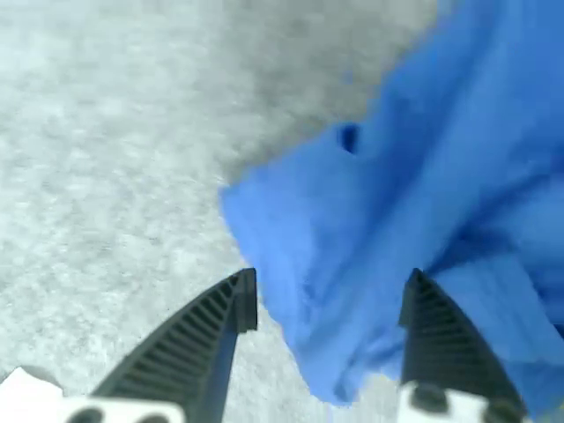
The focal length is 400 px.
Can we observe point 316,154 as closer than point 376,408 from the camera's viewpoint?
Yes

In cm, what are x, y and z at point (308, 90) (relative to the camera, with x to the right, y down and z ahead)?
(1.4, -6.1, 19.8)

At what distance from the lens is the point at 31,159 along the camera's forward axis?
0.23 m

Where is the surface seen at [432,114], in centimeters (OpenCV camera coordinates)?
(7.0, -4.6, 18.5)

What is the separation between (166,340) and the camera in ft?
0.31

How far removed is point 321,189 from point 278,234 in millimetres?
31

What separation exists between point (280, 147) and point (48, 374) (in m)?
0.21

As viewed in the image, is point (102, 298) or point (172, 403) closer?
point (172, 403)

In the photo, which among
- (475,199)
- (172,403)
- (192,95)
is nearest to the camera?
(172,403)

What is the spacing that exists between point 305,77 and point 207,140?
60 mm

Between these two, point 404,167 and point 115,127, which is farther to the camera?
point 115,127

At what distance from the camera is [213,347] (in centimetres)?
9.5

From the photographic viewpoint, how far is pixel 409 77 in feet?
0.61

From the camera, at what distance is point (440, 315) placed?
0.344 feet

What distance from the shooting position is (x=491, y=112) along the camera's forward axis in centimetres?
17.7

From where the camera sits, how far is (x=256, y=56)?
0.653 ft

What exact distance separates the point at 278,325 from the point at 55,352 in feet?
0.48

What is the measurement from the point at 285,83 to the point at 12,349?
24.1 centimetres

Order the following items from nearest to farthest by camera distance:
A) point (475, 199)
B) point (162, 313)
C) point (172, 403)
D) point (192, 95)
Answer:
point (172, 403) → point (475, 199) → point (192, 95) → point (162, 313)

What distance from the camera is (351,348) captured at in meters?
0.19

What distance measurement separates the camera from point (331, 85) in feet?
0.64

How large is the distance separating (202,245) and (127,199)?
50mm

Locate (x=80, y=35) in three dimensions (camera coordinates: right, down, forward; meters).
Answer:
(-0.106, -0.094, 0.212)
